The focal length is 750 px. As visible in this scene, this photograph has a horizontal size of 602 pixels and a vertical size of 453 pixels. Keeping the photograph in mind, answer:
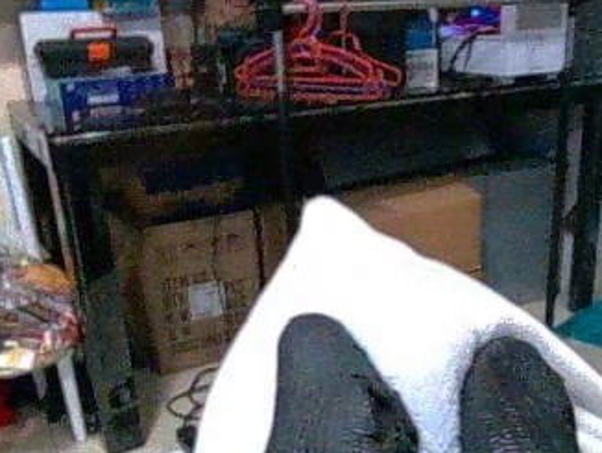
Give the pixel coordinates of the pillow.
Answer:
(314, 274)

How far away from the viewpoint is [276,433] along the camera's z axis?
0.073 metres

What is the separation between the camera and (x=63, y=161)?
1401mm

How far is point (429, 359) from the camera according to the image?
0.085m

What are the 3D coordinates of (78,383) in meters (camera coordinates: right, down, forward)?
(-0.477, 0.341, 1.635)

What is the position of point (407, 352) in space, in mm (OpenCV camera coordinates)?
(13, 15, 87)

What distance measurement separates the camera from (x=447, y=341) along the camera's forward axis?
0.088 meters

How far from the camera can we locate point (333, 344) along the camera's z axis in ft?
0.276

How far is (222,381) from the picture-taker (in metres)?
0.116

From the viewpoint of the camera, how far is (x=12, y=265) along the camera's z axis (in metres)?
1.535

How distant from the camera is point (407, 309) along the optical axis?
0.314 feet
